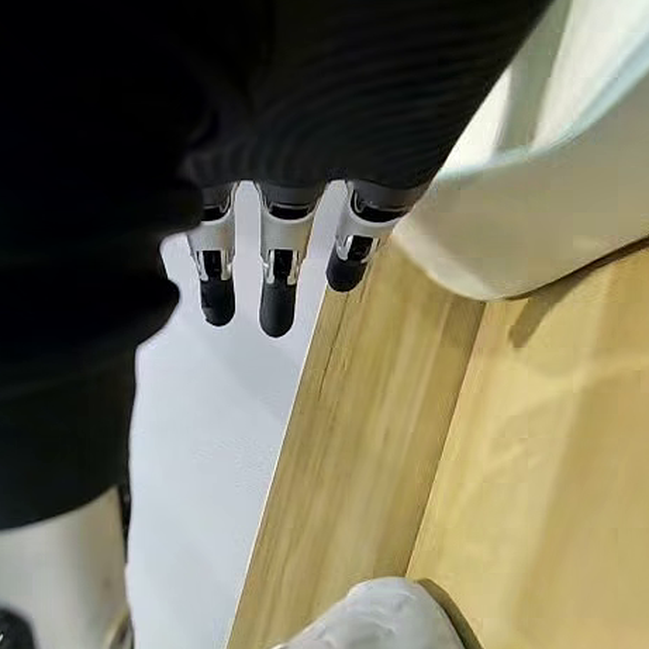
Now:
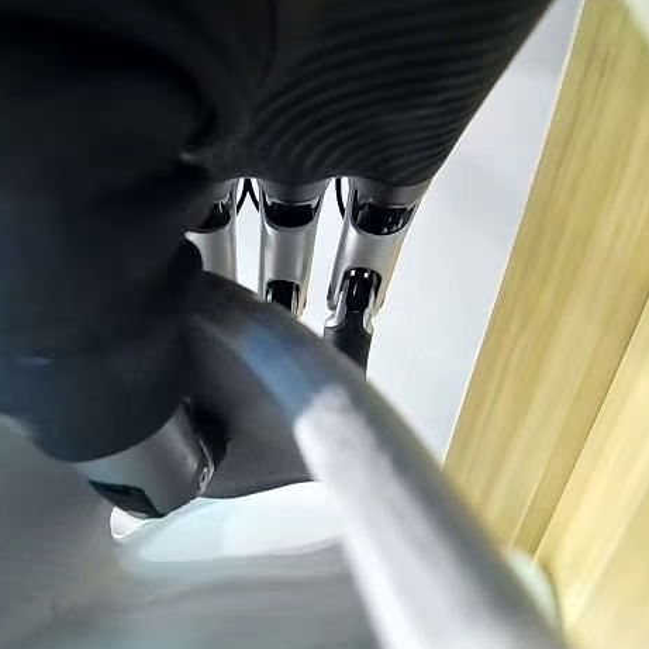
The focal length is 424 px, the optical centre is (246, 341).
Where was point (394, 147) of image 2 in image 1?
on the gripper
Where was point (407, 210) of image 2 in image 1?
on the gripper
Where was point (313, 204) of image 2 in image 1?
on the gripper
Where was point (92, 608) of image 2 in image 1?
out of view
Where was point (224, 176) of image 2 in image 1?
on the gripper
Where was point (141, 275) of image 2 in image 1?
on the gripper
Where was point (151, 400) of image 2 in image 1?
on the gripper
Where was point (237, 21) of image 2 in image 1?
on the gripper
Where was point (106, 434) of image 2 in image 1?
on the gripper
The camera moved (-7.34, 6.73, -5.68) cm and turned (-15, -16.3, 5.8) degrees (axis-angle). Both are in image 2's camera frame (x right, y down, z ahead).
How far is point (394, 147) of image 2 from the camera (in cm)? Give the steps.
Same point in image 1: it moves with the camera, so can't triangulate
Depth by eye: about 7.5 cm
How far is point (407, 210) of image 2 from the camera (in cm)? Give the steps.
Same point in image 1: it moves with the camera, so can't triangulate
Depth by eye: about 11.6 cm
